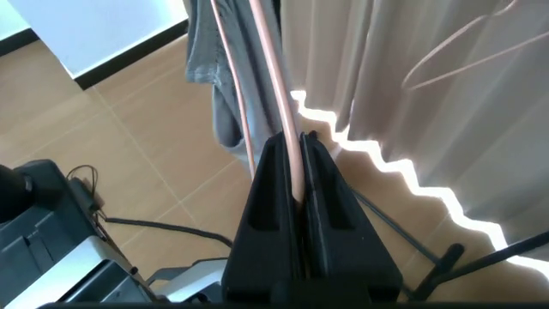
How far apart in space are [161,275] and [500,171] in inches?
44.34

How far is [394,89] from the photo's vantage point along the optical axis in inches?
35.23

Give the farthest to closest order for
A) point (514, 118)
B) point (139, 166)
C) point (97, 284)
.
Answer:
point (139, 166)
point (514, 118)
point (97, 284)

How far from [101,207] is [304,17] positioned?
1.216 meters

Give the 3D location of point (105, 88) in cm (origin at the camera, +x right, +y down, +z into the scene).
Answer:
(-103.7, -41.1, 171.5)

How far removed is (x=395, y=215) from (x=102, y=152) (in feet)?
4.769

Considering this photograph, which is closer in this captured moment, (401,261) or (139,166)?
(401,261)

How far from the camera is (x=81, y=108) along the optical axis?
5.429 ft

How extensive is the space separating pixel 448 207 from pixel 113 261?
1.108m

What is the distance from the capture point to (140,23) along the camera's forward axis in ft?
6.061

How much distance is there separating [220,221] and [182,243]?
0.595 ft

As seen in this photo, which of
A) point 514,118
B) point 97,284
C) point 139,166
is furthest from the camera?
point 139,166

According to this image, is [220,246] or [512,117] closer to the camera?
[512,117]

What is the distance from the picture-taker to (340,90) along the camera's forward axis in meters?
1.086

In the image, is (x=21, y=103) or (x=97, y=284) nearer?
(x=97, y=284)

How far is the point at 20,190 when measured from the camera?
418mm

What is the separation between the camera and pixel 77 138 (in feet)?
5.048

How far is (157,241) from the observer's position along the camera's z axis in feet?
3.852

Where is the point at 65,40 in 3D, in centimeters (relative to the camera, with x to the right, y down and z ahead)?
(-125.6, -69.2, 166.5)

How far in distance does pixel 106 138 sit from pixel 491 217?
5.931 ft

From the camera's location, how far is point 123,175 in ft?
4.513

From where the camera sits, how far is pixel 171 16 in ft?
6.309

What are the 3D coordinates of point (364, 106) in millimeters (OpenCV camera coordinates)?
(345, -183, 1039)
